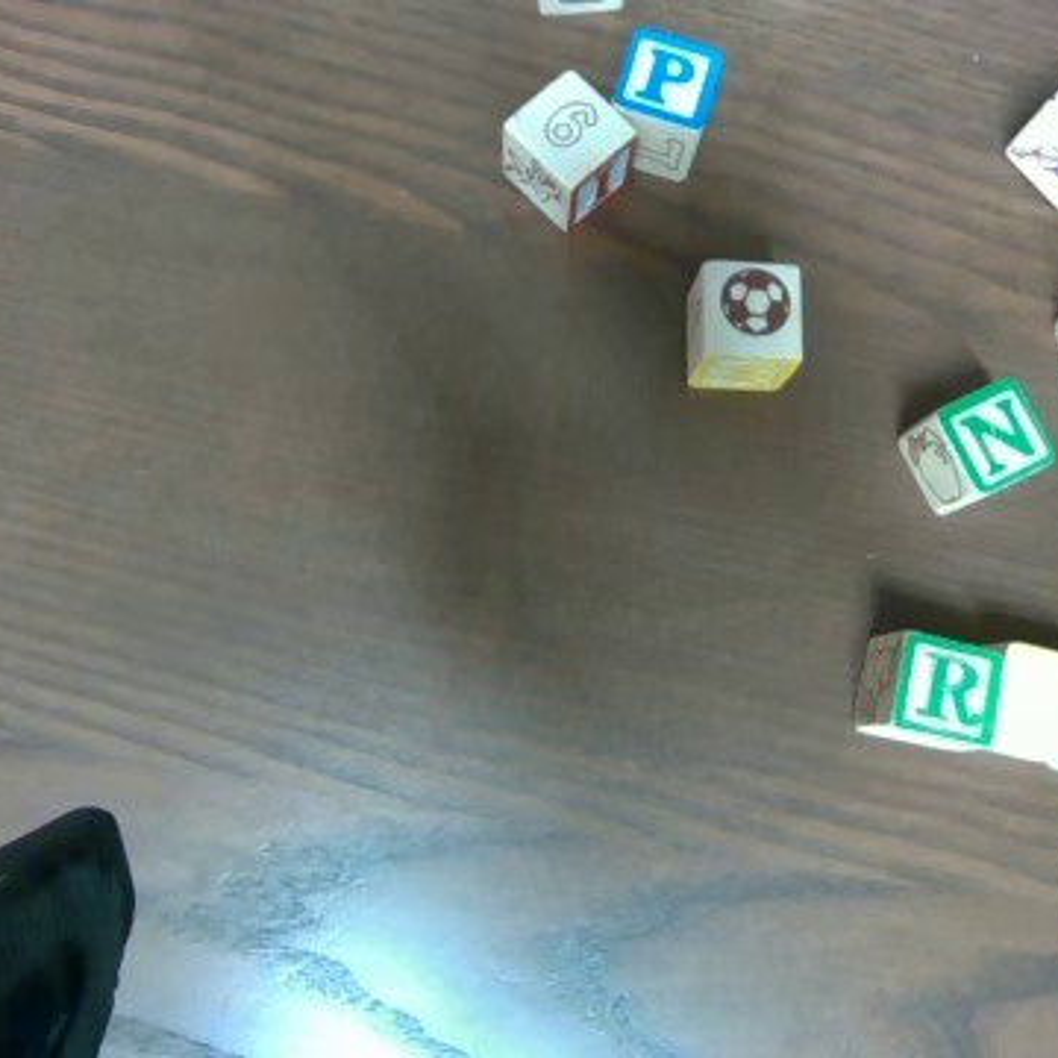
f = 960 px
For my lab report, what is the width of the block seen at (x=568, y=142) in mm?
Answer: 37 mm.
